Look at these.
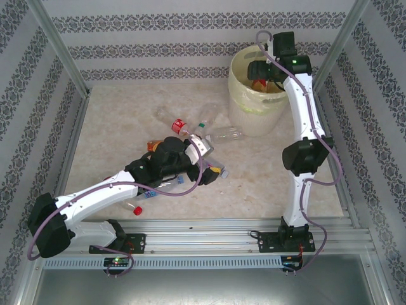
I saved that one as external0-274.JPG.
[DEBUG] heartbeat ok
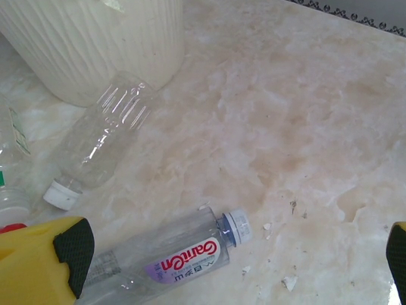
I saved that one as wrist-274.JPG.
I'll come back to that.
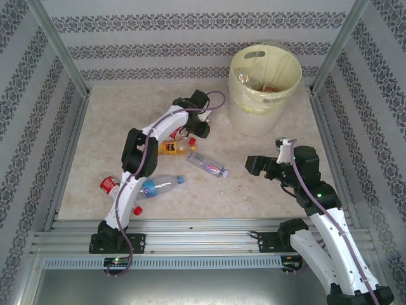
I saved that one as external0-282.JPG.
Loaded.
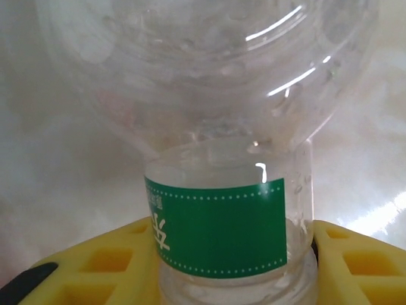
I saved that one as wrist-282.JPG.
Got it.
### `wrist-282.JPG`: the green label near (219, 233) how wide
1.8 centimeters.

